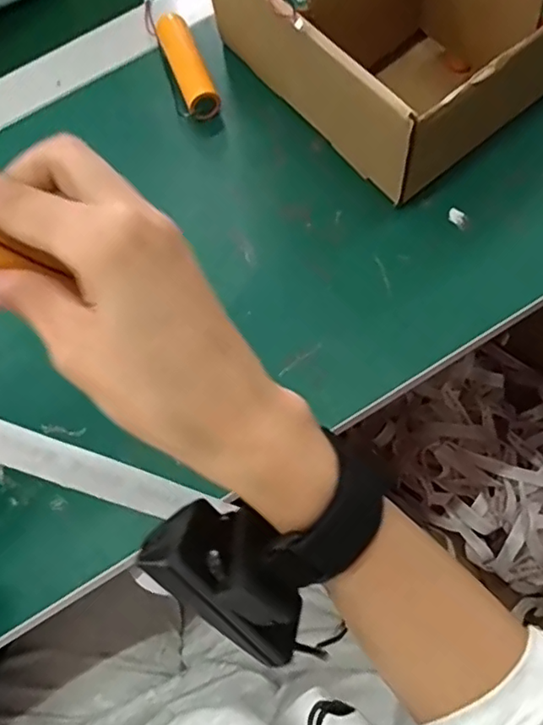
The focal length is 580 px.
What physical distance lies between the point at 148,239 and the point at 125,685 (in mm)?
391

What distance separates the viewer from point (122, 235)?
0.570ft

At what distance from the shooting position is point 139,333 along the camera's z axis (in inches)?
6.85

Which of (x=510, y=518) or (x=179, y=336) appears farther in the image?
(x=510, y=518)

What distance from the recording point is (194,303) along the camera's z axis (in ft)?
0.594

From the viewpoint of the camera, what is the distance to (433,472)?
75.1 centimetres

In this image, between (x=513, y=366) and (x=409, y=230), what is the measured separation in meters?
0.564

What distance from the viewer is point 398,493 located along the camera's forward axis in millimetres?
778

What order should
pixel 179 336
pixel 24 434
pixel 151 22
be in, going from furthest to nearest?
pixel 151 22, pixel 24 434, pixel 179 336

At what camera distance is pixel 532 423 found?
0.830 meters

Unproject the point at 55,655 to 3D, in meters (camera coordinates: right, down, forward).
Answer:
(-0.166, 0.228, 0.439)

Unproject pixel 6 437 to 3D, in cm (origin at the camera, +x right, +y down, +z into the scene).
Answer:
(-11.8, 3.5, 26.3)

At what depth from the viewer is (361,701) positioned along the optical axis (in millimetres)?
395

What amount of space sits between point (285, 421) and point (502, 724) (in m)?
0.158

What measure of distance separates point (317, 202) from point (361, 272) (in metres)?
0.056

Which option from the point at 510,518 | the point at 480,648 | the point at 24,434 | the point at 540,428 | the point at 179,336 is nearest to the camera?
the point at 179,336

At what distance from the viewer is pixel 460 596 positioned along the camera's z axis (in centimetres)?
24.4

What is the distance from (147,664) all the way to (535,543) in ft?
1.637

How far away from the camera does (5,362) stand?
49.4cm

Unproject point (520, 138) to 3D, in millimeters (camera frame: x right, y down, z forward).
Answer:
(164, -145, 381)

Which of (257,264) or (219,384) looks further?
(257,264)

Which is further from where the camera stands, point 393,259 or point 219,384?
point 393,259

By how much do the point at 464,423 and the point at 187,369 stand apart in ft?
2.128
